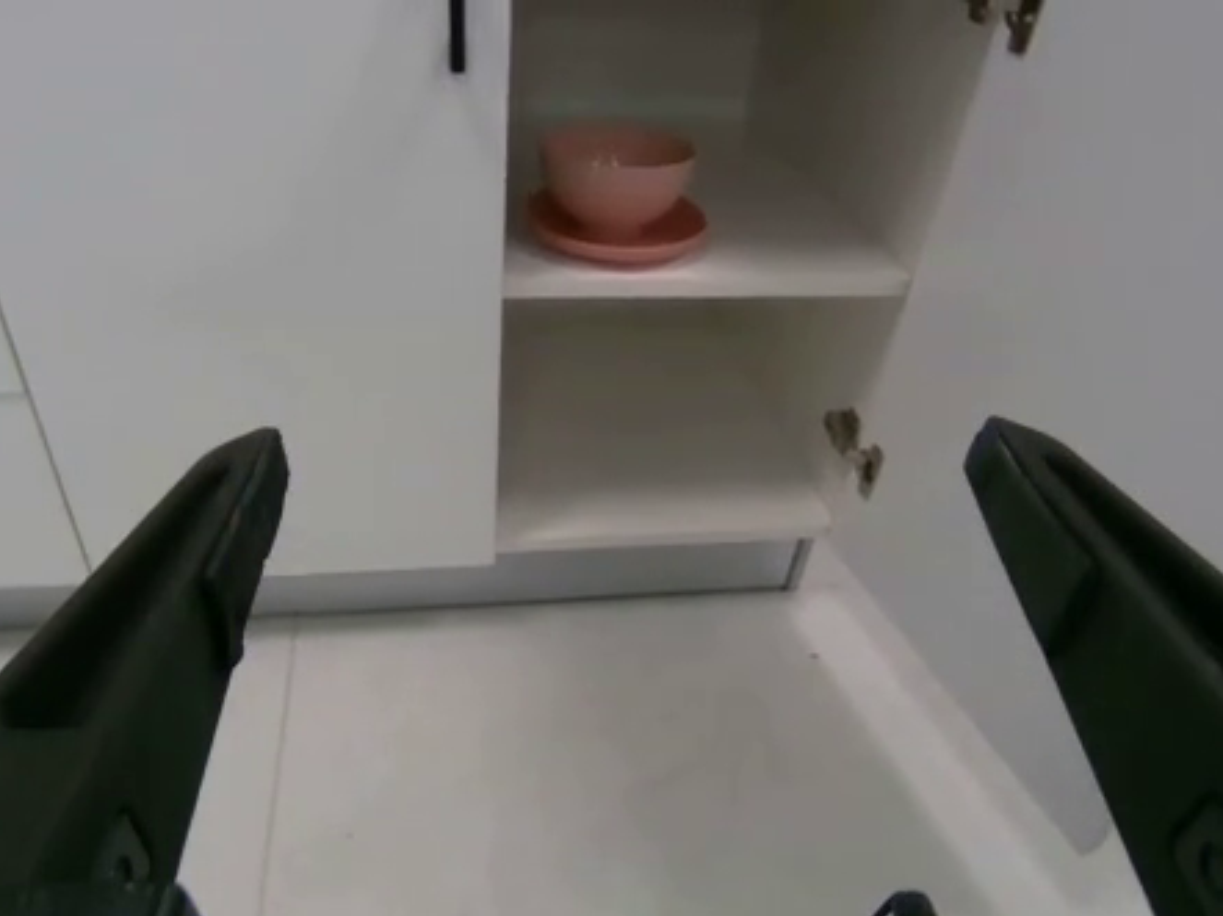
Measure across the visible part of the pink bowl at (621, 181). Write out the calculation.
Real size ≈ 12.8 cm
Edge pixels: (546, 181), (687, 181)
Size in pixels = 687 − 546 = 141 px
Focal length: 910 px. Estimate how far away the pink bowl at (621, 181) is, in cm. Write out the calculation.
Depth = focal length × real size ÷ size in pixels = 910 × 12.8 ÷ 141 = 82.6 cm
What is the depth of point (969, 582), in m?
0.81
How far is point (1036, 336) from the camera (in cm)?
70.6
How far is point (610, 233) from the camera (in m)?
0.83
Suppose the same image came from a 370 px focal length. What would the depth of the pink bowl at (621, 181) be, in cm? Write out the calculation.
Depth = focal length × real size ÷ size in pixels = 370 × 12.8 ÷ 141 = 33.6 cm
